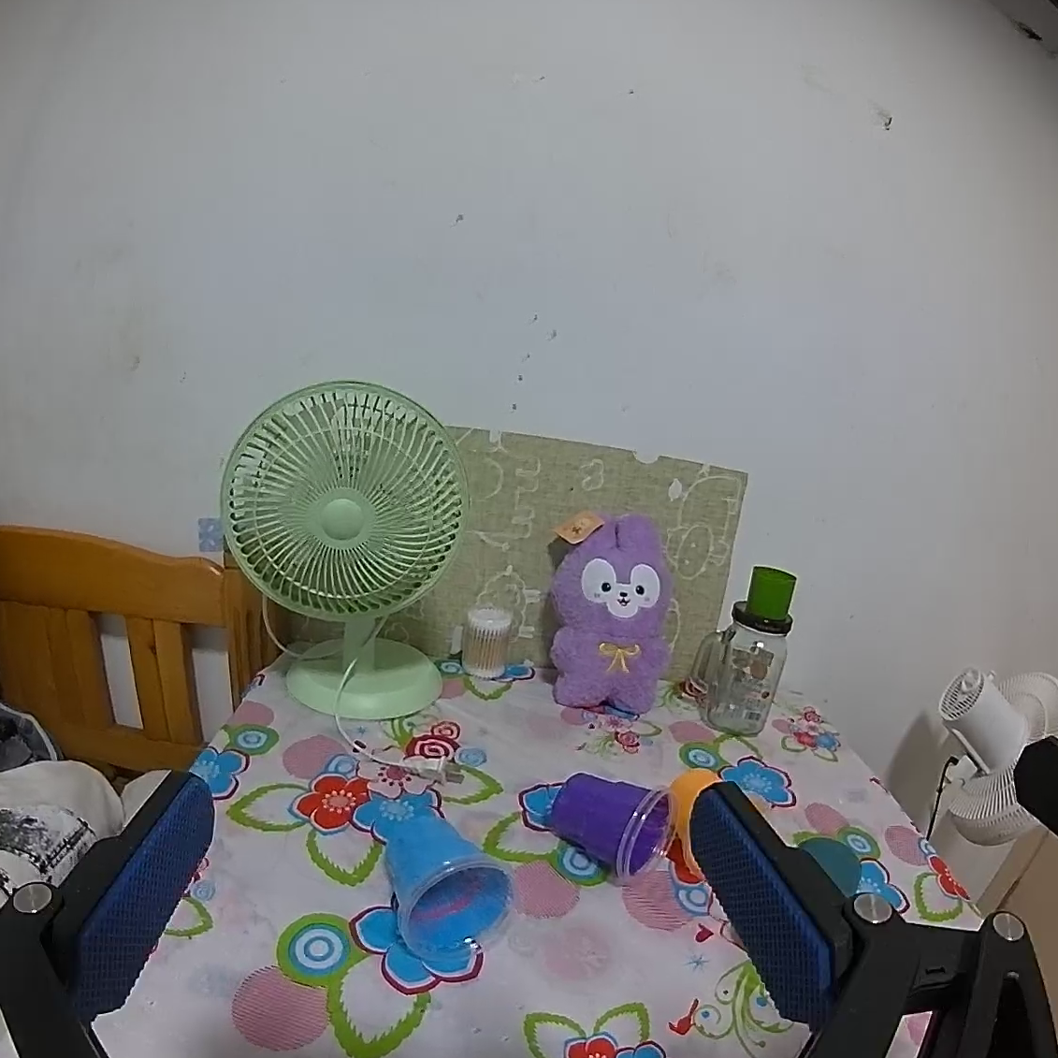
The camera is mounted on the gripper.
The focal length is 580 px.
If a depth cutoff kept only the closer of the blue cup seen at (460, 910) and the purple plush toy, would the blue cup seen at (460, 910) be cut out?
No.
Is it false or true that the green desk fan lies on the side of the purple plush toy opposite the left?
False.
Suppose a sound pulse were emitted from the camera. Which would it hit sooner, the purple plush toy or the purple cup seen at (616, 822)?
The purple cup.
Would a computed width ratio of the purple cup seen at (616, 822) over the purple plush toy above one be a mistake?
Yes.
If the photo were rotated 180 degrees, would the purple plush toy be to the left or right of the green desk fan?
Left.
Which of the purple cup seen at (616, 822) or the purple plush toy would throw a shadow covering more area if both stood equally far from a single light?
The purple plush toy.
